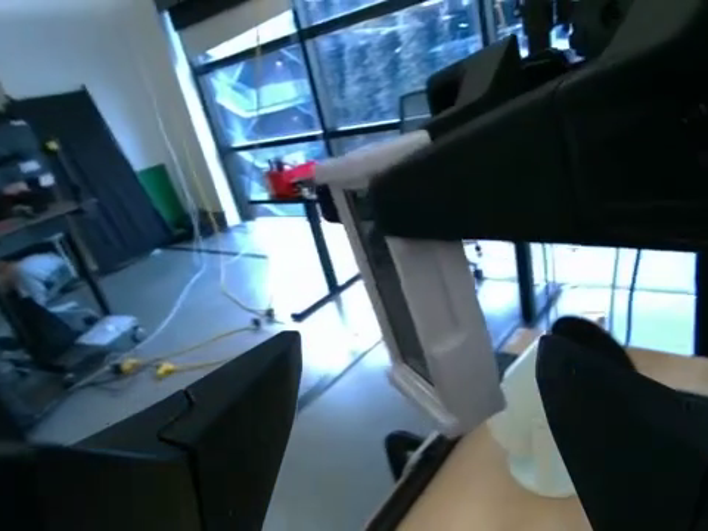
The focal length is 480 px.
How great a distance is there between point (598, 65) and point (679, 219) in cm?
3.4

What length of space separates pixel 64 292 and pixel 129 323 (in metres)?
0.707

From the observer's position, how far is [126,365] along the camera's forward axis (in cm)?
291.2

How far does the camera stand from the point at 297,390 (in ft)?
0.338

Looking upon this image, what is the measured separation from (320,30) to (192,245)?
2556 millimetres

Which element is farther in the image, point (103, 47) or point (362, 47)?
point (103, 47)

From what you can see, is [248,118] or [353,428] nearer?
[353,428]

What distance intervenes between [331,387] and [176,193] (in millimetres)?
3461

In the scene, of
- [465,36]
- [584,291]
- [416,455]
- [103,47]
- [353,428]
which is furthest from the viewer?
[103,47]

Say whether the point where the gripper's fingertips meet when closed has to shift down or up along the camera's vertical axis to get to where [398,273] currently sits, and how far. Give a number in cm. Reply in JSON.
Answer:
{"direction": "up", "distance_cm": 1.8}

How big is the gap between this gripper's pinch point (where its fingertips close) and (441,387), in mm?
11

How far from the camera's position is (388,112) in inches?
151.50

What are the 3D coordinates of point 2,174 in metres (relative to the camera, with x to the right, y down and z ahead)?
(-1.864, -0.481, 2.588)

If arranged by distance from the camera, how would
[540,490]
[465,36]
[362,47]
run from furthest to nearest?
[362,47], [465,36], [540,490]

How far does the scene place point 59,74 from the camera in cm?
408.7

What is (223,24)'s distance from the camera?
4.285 m

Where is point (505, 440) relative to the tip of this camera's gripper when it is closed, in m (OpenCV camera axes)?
(0.157, 0.178, 0.421)

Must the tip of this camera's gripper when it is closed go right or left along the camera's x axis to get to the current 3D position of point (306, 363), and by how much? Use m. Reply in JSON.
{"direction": "left", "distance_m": 0.266}

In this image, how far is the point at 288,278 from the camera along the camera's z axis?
12.197 ft

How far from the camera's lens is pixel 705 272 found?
81.6 centimetres

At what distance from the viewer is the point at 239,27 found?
13.820ft

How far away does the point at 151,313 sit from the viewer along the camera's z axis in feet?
11.988

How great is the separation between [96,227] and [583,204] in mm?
4957

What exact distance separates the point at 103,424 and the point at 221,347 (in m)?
0.728

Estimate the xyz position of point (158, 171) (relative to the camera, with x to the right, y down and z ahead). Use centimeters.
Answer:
(-195.5, -93.8, 486.1)

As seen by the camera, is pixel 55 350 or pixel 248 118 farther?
pixel 248 118

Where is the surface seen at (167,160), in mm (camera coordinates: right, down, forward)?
(-1869, -1058, 4866)
